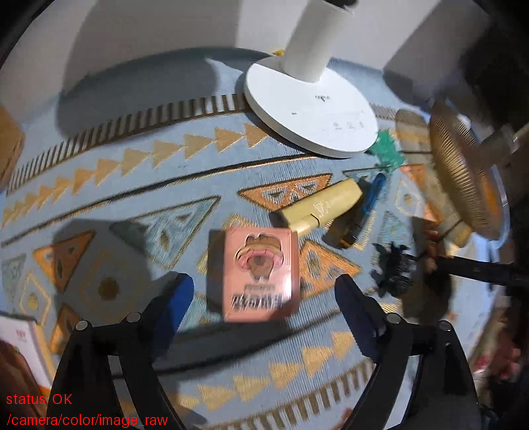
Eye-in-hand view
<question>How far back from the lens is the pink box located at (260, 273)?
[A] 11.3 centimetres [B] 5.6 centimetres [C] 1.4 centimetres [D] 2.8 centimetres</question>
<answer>A</answer>
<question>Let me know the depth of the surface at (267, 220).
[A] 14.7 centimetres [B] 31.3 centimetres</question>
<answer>A</answer>
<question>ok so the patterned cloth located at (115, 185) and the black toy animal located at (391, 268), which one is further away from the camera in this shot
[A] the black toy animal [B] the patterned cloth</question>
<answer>A</answer>
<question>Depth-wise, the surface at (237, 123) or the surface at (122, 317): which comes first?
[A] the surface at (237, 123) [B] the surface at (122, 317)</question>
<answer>B</answer>
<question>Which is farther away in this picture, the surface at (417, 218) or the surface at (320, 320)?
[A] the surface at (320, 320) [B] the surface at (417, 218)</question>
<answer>B</answer>
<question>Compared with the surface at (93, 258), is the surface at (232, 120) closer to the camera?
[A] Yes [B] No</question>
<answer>B</answer>
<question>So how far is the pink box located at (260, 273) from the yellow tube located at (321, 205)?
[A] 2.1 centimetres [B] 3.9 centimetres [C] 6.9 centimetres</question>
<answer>C</answer>
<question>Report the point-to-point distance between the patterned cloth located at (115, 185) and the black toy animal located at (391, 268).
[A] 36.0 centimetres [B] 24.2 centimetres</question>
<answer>B</answer>
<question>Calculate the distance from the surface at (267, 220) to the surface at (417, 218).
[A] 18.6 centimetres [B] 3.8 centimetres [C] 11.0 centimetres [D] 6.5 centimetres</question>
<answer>A</answer>
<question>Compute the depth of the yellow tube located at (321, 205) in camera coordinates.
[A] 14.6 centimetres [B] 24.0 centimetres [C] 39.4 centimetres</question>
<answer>A</answer>
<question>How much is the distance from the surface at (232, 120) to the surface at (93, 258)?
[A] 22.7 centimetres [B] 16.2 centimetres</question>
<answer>B</answer>
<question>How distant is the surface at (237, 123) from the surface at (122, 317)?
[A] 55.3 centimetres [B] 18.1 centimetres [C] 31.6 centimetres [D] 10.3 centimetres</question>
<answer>B</answer>
